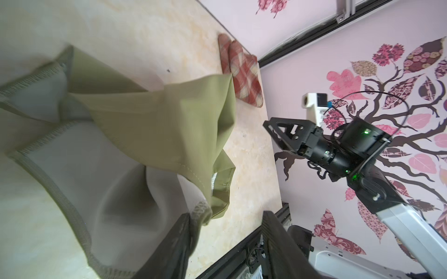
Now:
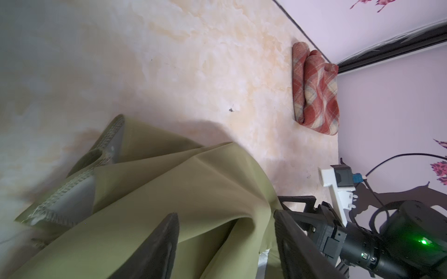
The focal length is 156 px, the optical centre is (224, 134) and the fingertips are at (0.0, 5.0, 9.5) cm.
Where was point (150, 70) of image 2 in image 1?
[93, 24]
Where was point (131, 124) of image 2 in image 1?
[79, 55]
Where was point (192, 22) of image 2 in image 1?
[127, 1]
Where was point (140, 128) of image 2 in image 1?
[87, 60]
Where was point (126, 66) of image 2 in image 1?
[70, 16]
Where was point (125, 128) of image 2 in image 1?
[74, 56]
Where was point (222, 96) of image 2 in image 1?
[159, 58]
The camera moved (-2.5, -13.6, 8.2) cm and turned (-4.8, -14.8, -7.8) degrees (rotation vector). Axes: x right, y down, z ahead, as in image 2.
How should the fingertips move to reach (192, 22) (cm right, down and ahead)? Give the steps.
In image 1: (127, 1)
Lens distortion: small, but non-square pixels can throw off triangulation
Estimated depth ≈ 24.1 cm
Right of the camera ≈ -4.9 cm
Down from the camera ≈ -16.3 cm
From the fingertips = (right, down, depth) - fingertips = (-4.9, -16.3, 24.1) - (0.0, 5.0, 9.5) = (-4.9, -21.3, 14.6) cm
Between the fingers? no
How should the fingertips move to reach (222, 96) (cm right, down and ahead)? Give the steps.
In image 1: (159, 58)
Lens distortion: small, but non-square pixels can throw off triangulation
Estimated depth ≈ 26.9 cm
Right of the camera ≈ -0.3 cm
Down from the camera ≈ -6.3 cm
From the fingertips = (right, down, depth) - fingertips = (-0.3, -6.3, 26.9) - (0.0, 5.0, 9.5) = (-0.3, -11.3, 17.4) cm
Between the fingers? no
